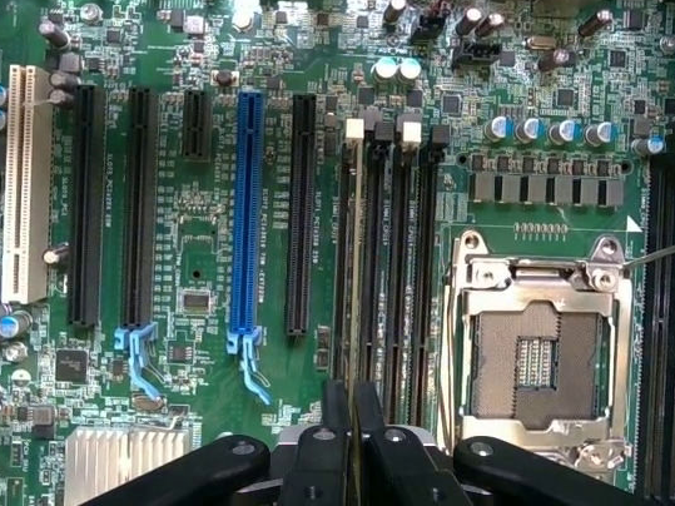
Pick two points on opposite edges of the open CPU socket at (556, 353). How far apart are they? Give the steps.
Physical size ≈ 7.8 cm
Edges: (442, 346), (629, 359)
Apparent size = √((629 − 442)² + (359 − 346)²) = 187 px
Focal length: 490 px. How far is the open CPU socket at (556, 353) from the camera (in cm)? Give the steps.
Distance from the camera = focal length × physical size / apparent size = 490 × 7.8 / 187 = 20.4 cm
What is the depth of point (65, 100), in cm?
18.3
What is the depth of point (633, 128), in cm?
19.7
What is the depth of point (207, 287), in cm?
19.4
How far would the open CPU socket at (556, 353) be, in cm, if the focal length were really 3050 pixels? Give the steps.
Distance from the camera = focal length × physical size / apparent size = 3050 × 7.8 / 187 = 127.2 cm
